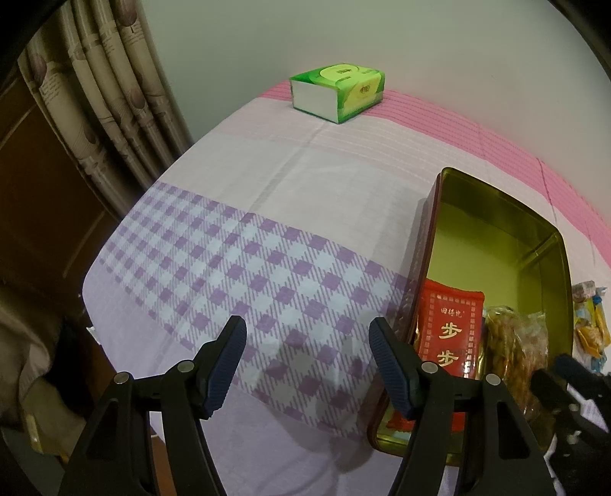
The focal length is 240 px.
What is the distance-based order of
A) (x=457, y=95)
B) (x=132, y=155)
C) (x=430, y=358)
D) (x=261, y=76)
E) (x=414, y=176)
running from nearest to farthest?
(x=430, y=358), (x=414, y=176), (x=457, y=95), (x=261, y=76), (x=132, y=155)

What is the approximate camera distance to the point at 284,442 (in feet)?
0.423

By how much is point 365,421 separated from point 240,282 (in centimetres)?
14.8

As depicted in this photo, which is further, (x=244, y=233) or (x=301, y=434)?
(x=244, y=233)

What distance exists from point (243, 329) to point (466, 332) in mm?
147

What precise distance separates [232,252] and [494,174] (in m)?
0.366

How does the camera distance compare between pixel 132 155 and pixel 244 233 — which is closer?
pixel 244 233

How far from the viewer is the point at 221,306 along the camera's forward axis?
18.3 centimetres

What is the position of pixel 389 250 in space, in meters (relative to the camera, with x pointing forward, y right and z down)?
(0.198, 0.073, -0.006)

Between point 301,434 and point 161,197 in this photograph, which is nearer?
point 301,434

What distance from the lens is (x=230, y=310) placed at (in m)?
0.180

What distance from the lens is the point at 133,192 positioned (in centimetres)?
70.1

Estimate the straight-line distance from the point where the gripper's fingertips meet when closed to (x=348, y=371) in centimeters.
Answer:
6.0

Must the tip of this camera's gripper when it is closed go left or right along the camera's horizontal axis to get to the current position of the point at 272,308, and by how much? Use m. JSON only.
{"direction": "left", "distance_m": 0.026}

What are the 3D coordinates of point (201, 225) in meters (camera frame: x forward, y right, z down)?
(0.225, -0.108, -0.034)

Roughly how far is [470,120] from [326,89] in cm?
30.0

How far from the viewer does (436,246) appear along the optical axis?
196 millimetres

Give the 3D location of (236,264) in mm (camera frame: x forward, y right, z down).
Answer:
(200, -61, 5)

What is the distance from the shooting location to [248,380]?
15.2 centimetres

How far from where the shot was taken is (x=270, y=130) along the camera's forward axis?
0.302 meters

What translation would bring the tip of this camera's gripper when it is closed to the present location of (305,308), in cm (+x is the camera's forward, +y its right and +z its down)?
(4.6, 0.0, 0.4)

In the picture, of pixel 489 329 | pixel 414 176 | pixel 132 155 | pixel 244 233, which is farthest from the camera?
pixel 132 155

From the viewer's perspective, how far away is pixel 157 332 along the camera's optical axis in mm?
174

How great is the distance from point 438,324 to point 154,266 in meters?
0.260

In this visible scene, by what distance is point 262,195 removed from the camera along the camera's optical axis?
236mm

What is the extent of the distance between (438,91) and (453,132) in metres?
0.116

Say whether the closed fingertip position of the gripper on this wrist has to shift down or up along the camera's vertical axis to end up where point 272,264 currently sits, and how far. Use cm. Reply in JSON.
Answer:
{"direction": "up", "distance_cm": 2.9}
